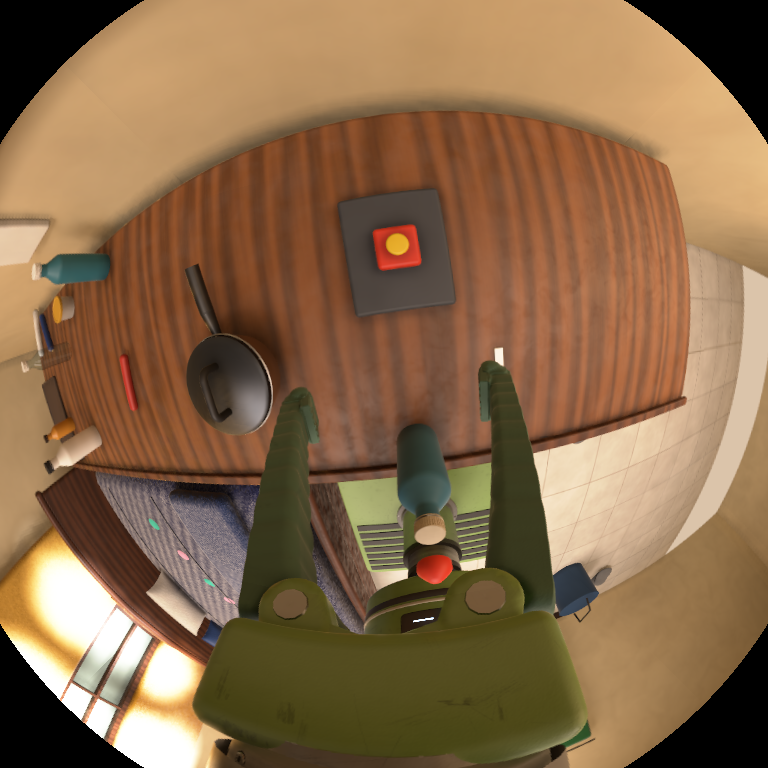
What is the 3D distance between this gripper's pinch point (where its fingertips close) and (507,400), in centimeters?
10.4

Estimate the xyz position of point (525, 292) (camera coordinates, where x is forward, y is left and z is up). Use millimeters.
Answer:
(354, -211, 137)

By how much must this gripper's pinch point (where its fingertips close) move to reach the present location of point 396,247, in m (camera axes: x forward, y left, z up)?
(0.065, -0.005, 0.173)

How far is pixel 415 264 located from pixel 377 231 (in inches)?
2.54

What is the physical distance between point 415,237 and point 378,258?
0.179ft

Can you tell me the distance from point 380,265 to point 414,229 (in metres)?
0.065

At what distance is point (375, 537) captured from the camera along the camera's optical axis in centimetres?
85.0

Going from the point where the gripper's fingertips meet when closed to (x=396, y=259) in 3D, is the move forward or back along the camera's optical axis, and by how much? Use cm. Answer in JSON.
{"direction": "forward", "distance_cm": 8.4}

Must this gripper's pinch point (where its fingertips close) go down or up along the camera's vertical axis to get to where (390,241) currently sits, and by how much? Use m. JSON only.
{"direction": "up", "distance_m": 0.180}

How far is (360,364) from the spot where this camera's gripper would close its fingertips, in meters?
0.174

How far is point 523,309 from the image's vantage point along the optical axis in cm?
36.2

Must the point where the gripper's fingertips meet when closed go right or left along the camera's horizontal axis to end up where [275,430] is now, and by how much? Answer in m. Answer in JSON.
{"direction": "left", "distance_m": 0.079}

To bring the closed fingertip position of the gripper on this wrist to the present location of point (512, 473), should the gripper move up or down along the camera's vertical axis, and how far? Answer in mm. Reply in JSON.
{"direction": "down", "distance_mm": 23}

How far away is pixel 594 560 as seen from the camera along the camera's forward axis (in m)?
1.704

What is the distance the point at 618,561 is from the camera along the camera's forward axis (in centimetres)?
176.5

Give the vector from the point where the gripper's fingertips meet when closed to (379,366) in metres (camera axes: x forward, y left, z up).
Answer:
(0.164, 0.017, 0.036)

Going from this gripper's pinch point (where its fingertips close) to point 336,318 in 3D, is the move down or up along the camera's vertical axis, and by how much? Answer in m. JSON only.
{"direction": "up", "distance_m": 0.103}

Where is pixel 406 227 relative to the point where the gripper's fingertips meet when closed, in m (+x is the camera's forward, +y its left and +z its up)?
(0.071, -0.018, 0.207)

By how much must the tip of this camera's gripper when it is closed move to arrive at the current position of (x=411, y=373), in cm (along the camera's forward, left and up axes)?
(16.6, -3.0, 2.5)

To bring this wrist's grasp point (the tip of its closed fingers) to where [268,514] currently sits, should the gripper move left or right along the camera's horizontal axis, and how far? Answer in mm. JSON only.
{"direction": "left", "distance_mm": 53}
